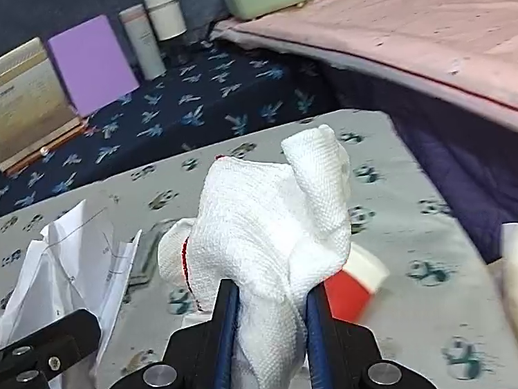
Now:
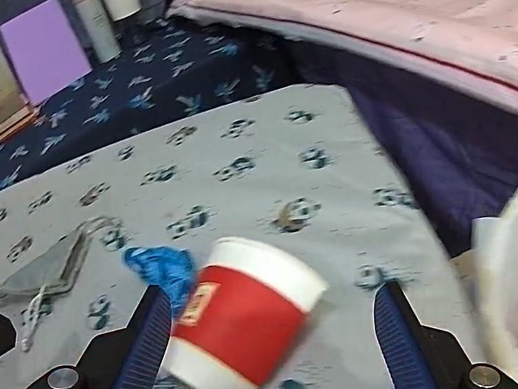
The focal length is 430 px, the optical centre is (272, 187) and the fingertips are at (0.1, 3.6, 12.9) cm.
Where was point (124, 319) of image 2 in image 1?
[206, 309]
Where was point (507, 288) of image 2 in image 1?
out of view
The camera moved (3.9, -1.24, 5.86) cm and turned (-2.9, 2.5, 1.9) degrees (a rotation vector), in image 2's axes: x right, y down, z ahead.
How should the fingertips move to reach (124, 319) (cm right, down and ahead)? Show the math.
Same point in image 1: (206, 309)
Lens distortion: too large to triangulate
Depth by eye ≈ 28.5 cm
Right of the camera ≈ -10.6 cm
Down from the camera ≈ 9.4 cm
Offset = (right, down, depth) − fingertips = (-10.6, 9.4, 28.5) − (0.1, 3.6, 12.9) = (-10.7, 5.8, 15.6) cm
Would closing now pinch that exact spot? no
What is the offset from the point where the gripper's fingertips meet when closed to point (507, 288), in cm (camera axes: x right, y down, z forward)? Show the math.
Same point in image 1: out of view, so can't triangulate
Depth by eye ≈ 21.8 cm
Right of the camera ≈ 13.6 cm
Down from the camera ≈ 5.8 cm
Offset = (right, down, depth) − fingertips = (13.6, 5.8, 21.8) − (0.1, 3.6, 12.9) = (13.5, 2.2, 8.9) cm
Would closing now pinch that exact spot? no
